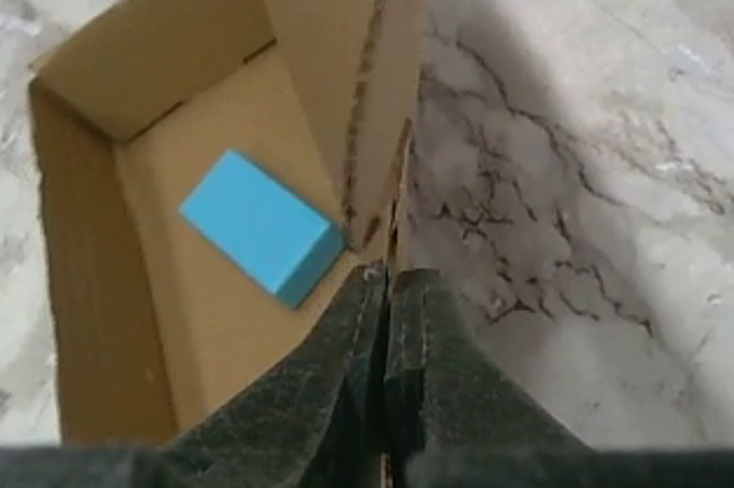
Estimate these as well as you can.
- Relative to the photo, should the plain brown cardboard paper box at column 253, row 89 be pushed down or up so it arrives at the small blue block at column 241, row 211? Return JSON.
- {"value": "down"}
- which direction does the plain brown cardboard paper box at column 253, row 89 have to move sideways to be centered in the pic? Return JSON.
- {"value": "right"}
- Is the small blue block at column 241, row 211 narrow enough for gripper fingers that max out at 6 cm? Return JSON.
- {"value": true}
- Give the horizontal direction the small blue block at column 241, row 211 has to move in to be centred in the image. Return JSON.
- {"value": "right"}
